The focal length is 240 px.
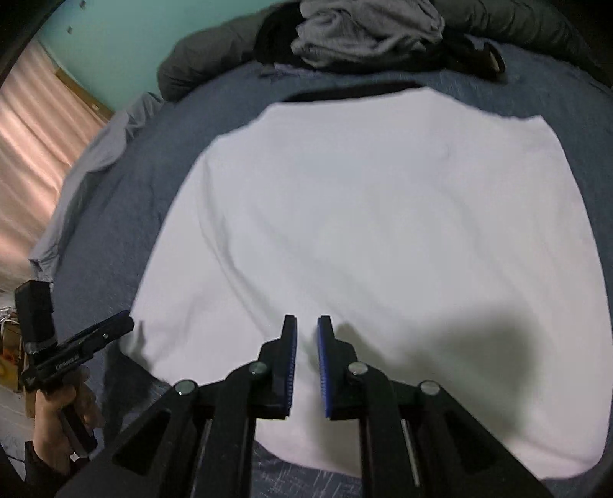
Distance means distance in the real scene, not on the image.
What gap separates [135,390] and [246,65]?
2.852 feet

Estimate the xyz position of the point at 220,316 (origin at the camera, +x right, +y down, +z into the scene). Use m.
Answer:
(-0.070, 0.044, 0.181)

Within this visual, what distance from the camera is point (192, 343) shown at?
0.594 ft

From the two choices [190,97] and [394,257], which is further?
[190,97]

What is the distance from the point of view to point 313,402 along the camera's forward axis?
0.129m

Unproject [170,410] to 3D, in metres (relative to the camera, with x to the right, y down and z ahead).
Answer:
(-0.045, 0.049, 0.056)

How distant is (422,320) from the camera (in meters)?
0.127

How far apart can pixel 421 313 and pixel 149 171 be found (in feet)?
1.880

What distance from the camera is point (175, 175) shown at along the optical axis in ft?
1.112

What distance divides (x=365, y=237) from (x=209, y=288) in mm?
138

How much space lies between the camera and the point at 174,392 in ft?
0.217

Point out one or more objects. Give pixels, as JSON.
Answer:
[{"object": "pale grey cloth", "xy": [88, 161]}, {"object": "pink curtain", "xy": [35, 126]}]

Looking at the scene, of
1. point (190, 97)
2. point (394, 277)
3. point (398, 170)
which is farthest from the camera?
point (190, 97)

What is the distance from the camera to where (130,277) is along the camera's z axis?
271 mm

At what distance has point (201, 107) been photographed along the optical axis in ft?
1.589

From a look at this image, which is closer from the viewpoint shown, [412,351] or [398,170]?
[412,351]

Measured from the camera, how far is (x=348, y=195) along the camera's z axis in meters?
0.180

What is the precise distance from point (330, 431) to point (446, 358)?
83 mm
